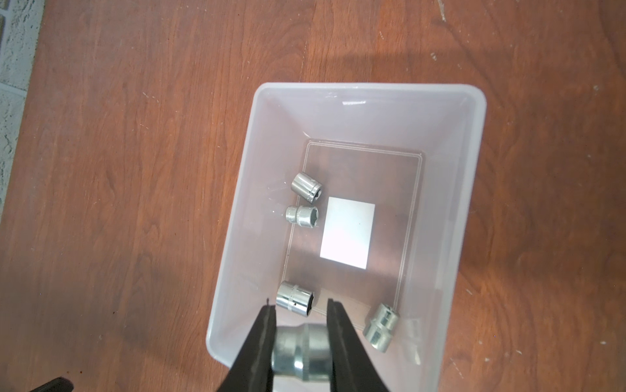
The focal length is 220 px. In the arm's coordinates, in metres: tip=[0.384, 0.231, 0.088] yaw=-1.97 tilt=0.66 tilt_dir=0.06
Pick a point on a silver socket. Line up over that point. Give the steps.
Silver socket: pixel (300, 353)
Spot straight below the gripper: (303, 318)
Offset right in the picture ≈ 0.008 m
Offset up in the picture ≈ 0.000 m
Picture right, in the arm's axes = (cos(yaw), sin(yaw)) = (cos(-1.97), sin(-1.97)) = (-0.389, -0.921)
Picture up, in the arm's axes = (-sin(yaw), cos(yaw)) = (0.921, -0.389)
Move = offset right · picture right + offset up · picture up = 0.008 · (-0.389, -0.921) + 0.000 · (0.921, -0.389) = (-0.003, -0.007) m
Target = tip + move = (0.384, 0.231) + (-0.003, -0.007) = (0.381, 0.224) m
Distance to move = √((-0.003)² + (-0.007)²) = 0.008 m
Lined up already (within 0.02 m)? 0.008 < 0.02, so yes
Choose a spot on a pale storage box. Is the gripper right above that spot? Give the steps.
Pale storage box: pixel (470, 169)
Spot straight below the gripper: (303, 318)
Offset right in the picture ≈ 0.068 m
Offset up in the picture ≈ 0.058 m
Picture right, in the arm's axes = (cos(yaw), sin(yaw)) = (cos(-1.97), sin(-1.97)) = (-0.389, -0.921)
Picture up, in the arm's axes = (-sin(yaw), cos(yaw)) = (0.921, -0.389)
Move = offset right · picture right + offset up · picture up = 0.068 · (-0.389, -0.921) + 0.058 · (0.921, -0.389) = (0.027, -0.085) m
Target = tip + move = (0.384, 0.231) + (0.027, -0.085) = (0.411, 0.146) m
Distance to move = √(0.027² + (-0.085)²) = 0.089 m
Lined up (within 0.02 m)? 0.089 ≥ 0.02, so no
